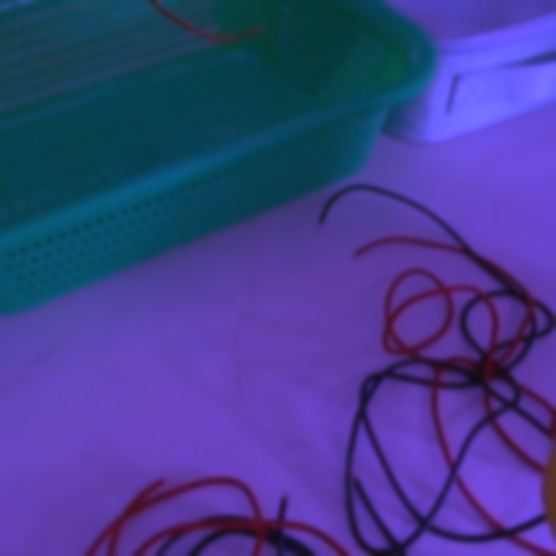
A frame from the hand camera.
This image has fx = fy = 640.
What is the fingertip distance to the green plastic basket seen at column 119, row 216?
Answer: Around 0.278 metres.
